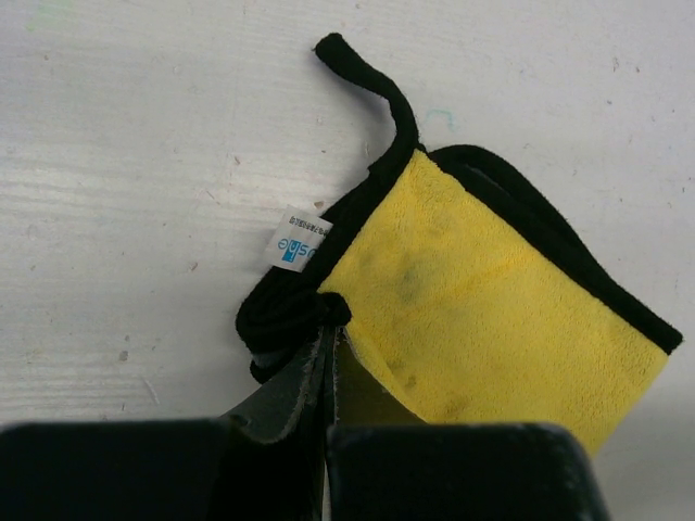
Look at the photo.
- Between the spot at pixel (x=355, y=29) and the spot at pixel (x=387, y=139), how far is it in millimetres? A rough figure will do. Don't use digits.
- forty-four millimetres
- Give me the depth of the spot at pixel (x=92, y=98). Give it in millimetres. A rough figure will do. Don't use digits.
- one hundred thirty-six millimetres
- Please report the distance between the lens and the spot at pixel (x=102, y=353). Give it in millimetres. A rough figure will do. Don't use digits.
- one hundred thirty-five millimetres
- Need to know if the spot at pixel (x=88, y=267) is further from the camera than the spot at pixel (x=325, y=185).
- no
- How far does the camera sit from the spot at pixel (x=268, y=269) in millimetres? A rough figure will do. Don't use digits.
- one hundred fifty-two millimetres
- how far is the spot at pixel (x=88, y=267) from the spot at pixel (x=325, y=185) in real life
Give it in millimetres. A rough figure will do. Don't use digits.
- eighty-four millimetres
